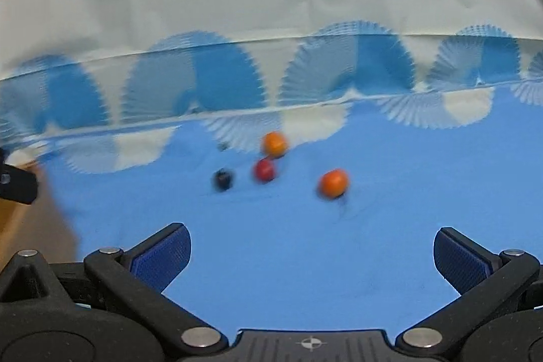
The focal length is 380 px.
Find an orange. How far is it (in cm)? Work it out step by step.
Location: (334, 184)
Edges: (319, 190), (348, 177)
Span in the image = sqrt((348 - 319)^2 + (190 - 177)^2) = 32 px
Physical span: about 4.0 cm
Depth = focal length * physical span / span in the image = 380 * 4.0 / 32 = 47.5 cm
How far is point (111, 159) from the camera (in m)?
0.57
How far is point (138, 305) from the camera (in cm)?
6.5
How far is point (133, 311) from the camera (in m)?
0.06
